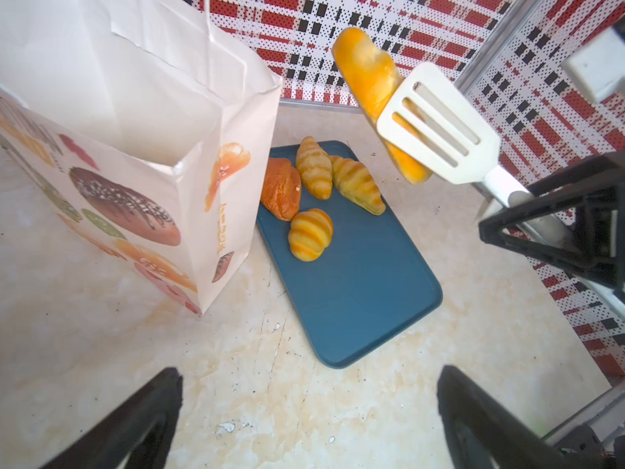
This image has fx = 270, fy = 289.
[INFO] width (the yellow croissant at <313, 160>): 0.060 metres
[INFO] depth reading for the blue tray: 0.430 metres
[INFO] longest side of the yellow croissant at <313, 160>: 0.122 metres
